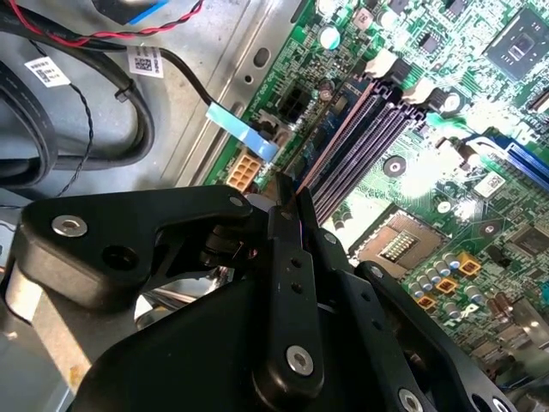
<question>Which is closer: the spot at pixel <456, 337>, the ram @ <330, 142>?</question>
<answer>ram @ <330, 142></answer>
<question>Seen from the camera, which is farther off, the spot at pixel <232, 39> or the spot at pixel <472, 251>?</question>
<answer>spot at pixel <472, 251></answer>
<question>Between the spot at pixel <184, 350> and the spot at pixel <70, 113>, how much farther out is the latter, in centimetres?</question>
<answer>11.5</answer>
